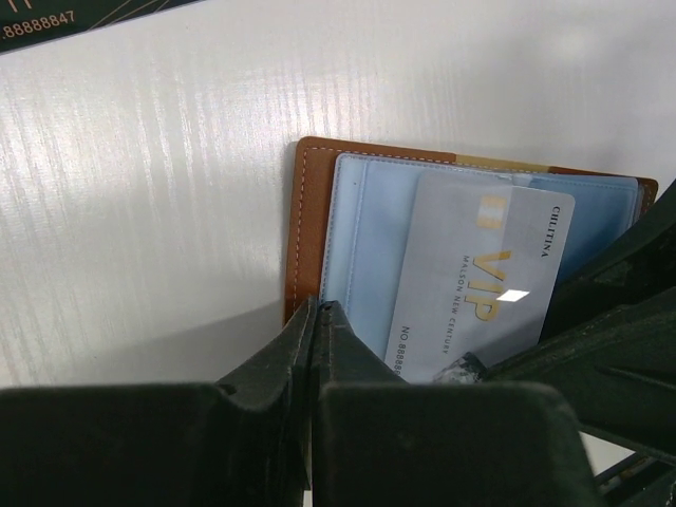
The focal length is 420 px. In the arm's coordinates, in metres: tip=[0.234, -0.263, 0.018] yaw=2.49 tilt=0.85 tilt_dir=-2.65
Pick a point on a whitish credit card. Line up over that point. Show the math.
Whitish credit card: pixel (487, 242)
Where the gripper would land: (315, 306)
Gap right in the picture ≈ 0.049 m
Gap up in the picture ≈ 0.025 m
Picture right, in the arm's axes = (cos(yaw), sin(yaw)) = (cos(2.49), sin(2.49)) = (-0.795, 0.606)
Picture up, in the arm's axes = (-sin(yaw), cos(yaw)) = (-0.606, -0.795)
Move = gap right × picture right + gap up × picture up = 0.049 × (-0.795, 0.606) + 0.025 × (-0.606, -0.795) = (-0.054, 0.010) m
Goal = tip + move = (0.234, -0.263) + (-0.054, 0.010) = (0.180, -0.253) m
Length of the move = √((-0.054)² + 0.010²) = 0.055 m
Already lined up (within 0.02 m)? 0.055 ≥ 0.02, so no
